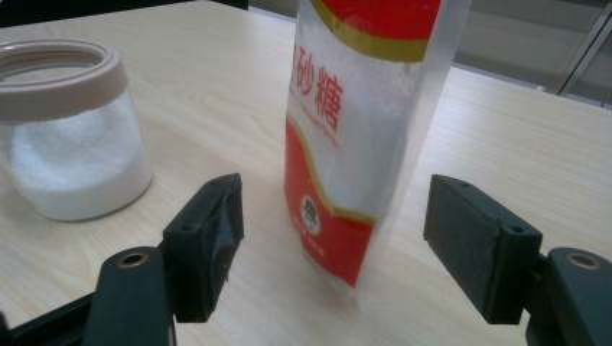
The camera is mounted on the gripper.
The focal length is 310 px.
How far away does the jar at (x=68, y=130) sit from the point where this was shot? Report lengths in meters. 0.169 meters
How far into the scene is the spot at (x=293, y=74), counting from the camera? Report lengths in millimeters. 168 millimeters
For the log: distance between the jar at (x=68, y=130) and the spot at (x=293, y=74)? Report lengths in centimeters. 12.6 centimeters
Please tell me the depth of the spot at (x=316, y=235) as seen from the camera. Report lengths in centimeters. 17.5 centimeters
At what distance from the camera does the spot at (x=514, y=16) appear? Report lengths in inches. 40.3 inches
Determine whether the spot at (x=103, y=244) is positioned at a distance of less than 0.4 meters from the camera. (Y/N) Y
